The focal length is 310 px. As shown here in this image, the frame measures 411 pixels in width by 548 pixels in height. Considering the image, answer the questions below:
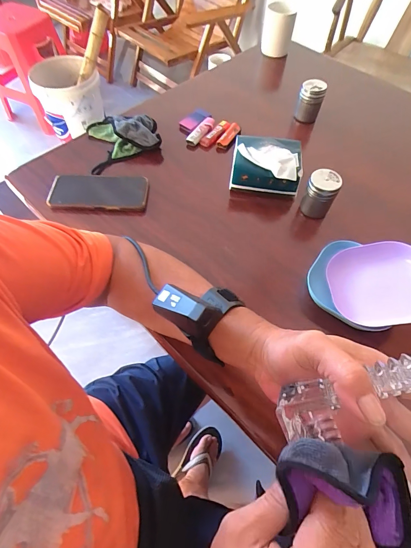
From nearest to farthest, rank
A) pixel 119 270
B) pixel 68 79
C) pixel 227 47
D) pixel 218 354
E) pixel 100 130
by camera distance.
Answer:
pixel 218 354 → pixel 119 270 → pixel 100 130 → pixel 68 79 → pixel 227 47

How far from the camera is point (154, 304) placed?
0.314 meters

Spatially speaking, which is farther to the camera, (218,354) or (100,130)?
(100,130)

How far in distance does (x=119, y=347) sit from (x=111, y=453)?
0.834 meters

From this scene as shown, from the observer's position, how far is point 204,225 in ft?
1.744

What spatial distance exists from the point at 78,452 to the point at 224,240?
35.4cm

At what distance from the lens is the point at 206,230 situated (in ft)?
1.730

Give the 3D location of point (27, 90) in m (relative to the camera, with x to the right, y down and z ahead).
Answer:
(-0.895, -0.922, 1.546)

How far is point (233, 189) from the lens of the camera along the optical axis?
1.861ft

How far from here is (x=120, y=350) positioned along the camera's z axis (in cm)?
117.4

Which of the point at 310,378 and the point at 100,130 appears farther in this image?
the point at 100,130

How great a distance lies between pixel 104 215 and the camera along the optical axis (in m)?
0.533

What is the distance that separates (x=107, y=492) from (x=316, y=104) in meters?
0.753

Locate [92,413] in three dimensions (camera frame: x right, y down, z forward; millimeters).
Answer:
(-137, 170, 374)

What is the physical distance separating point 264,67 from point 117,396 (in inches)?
35.22

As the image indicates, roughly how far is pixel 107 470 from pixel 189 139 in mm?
574

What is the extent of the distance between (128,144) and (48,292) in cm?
40.8

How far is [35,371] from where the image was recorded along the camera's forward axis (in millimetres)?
278

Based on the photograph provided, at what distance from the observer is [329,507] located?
7.76 inches

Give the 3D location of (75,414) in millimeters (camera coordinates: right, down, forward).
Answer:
(-145, 157, 345)

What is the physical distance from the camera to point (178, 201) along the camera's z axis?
55.4cm

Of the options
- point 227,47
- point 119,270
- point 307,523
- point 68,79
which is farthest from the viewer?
point 227,47

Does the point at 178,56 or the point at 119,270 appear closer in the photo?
the point at 119,270
